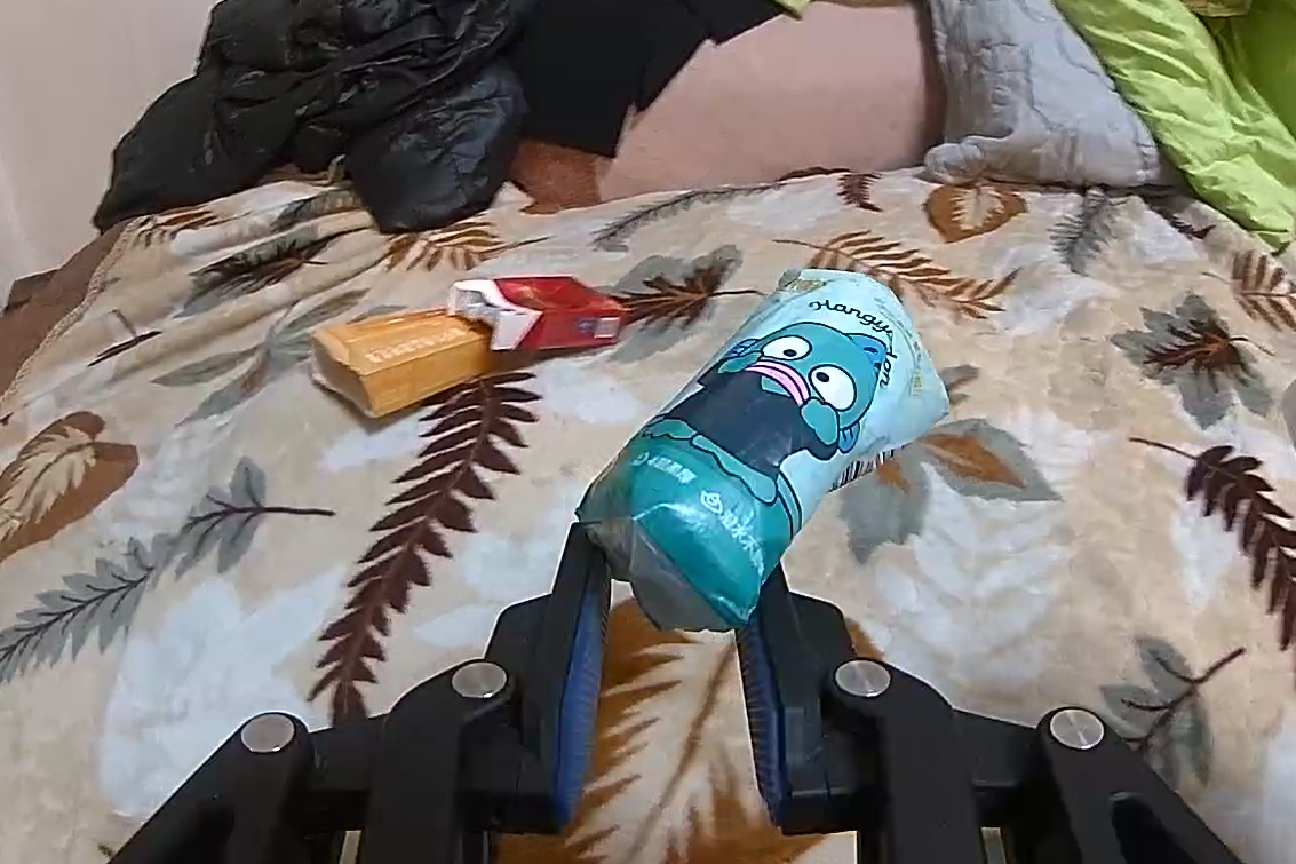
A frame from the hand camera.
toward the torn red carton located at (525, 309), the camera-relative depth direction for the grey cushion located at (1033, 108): closer
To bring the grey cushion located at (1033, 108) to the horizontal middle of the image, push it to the left.
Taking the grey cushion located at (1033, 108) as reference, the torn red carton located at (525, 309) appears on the left side in the photo.
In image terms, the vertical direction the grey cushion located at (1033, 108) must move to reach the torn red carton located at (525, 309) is down.
